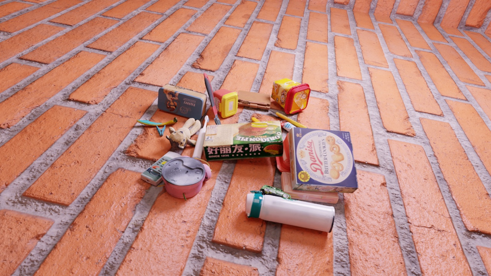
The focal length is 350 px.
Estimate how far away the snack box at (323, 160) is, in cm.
101.0
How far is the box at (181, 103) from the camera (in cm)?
125.2
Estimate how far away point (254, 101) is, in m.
1.369
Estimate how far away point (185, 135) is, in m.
1.092
